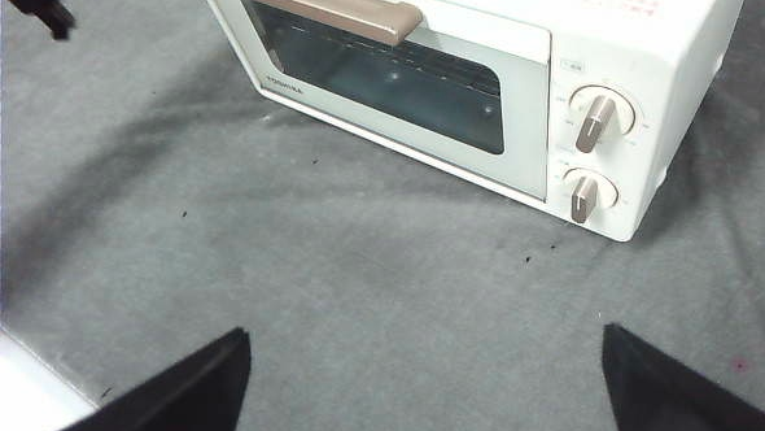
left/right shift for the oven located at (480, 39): Right 31 mm
